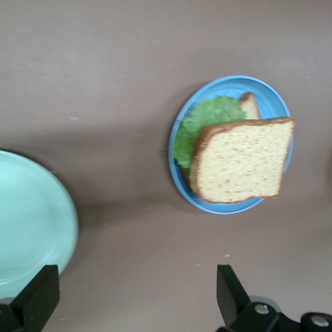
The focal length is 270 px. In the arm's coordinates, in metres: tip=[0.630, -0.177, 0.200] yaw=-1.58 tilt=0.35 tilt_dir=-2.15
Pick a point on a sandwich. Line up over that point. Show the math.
Sandwich: pixel (241, 168)
Going straight down, the gripper lands at: (101, 176)
Error right in the image ≈ 0.175 m
Error up in the image ≈ 0.008 m
Image right, in the arm's axes = (cos(yaw), sin(yaw)) = (cos(-1.58), sin(-1.58)) = (-0.009, -1.000)
Image up, in the arm's axes = (-sin(yaw), cos(yaw)) = (1.000, -0.009)
Move = error right × image right + error up × image up = 0.175 × (-0.009, -1.000) + 0.008 × (1.000, -0.009) = (0.006, -0.175) m
Goal = tip + move = (0.630, -0.177) + (0.006, -0.175) = (0.636, -0.352) m
Length of the move = √(0.006² + (-0.175)²) = 0.175 m
Already lined up (within 0.02 m)? 0.175 ≥ 0.02, so no
